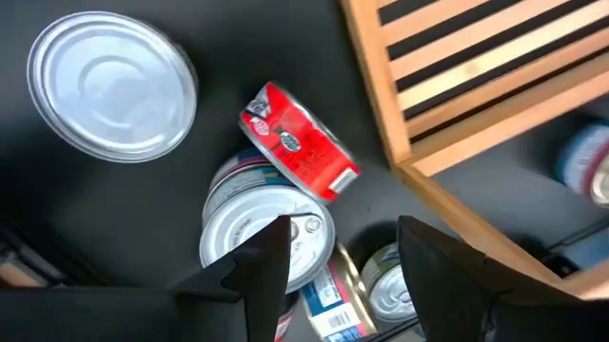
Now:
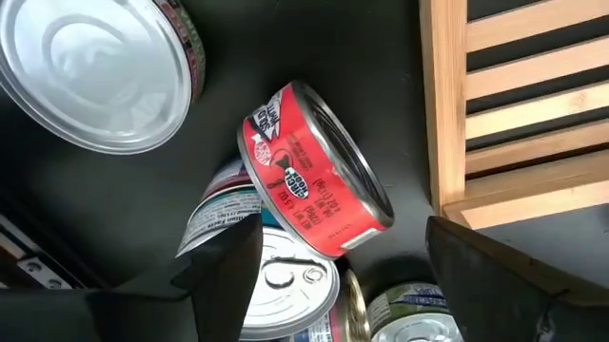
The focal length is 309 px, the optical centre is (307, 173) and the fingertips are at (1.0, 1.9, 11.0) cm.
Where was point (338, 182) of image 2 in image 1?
[320, 135]
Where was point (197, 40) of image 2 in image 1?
[192, 65]
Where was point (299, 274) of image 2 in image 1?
[302, 225]
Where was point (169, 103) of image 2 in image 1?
[178, 112]
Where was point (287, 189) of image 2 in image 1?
[285, 147]
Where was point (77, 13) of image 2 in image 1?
[106, 54]
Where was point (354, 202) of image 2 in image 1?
[333, 148]
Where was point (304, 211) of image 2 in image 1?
[299, 160]
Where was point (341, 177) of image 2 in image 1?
[321, 132]
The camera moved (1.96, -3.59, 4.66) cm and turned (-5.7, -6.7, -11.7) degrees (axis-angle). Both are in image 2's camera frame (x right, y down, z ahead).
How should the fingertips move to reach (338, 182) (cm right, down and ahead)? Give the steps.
In image 1: (320, 135)
Lens distortion: small
Without the rotation = (320, 135) rotated by (5.7, 6.7, 11.7) degrees = (368, 110)
Disparity in y = 110 − 182 = -72 px
Pixels from centre = 110 − 173 = -63 px
Depth = (focal length × move down − pixels from centre × move ahead) / disparity = (309 × (-3.59) − (-63) × 4.66) / (-72) = (-1109.31 − (-293.58)) / (-72) = -815.73 / (-72) = 11.3 cm
Right of the camera = (x − centre x) × depth / focal length = (338 − 307) × 11.3 / 309 = 1.1 cm
Down from the camera = (y − centre y) × depth / focal length = (182 − 173) × 11.3 / 309 = 0.3 cm
Offset = (right, down, depth) − fingertips = (1.1, 0.3, 11.3) − (1.0, 1.9, 11.0) = (0.1, -1.6, 0.3) cm
Between the fingers? maybe
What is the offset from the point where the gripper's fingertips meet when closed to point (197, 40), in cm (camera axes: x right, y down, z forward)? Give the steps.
In image 1: (192, 65)
Lens distortion: small
Without the rotation = (192, 65) rotated by (5.7, 6.7, 11.7) degrees = (255, 15)
Disparity in x = 255 − 197 = 58 px
Pixels from centre = 255 − 307 = -52 px
Depth = (focal length × move right − pixels from centre × move ahead) / disparity = (309 × 1.96 − (-52) × 4.66) / 58 = (605.64 − (-242.32)) / 58 = 847.96 / 58 = 14.6 cm
Right of the camera = (x − centre x) × depth / focal length = (197 − 307) × 14.6 / 309 = -5.2 cm
Down from the camera = (y − centre y) × depth / focal length = (40 − 173) × 14.6 / 309 = -6.3 cm
Offset = (right, down, depth) − fingertips = (-5.2, -6.3, 14.6) − (1.0, 1.9, 11.0) = (-6.2, -8.2, 3.6) cm
Between the fingers? no
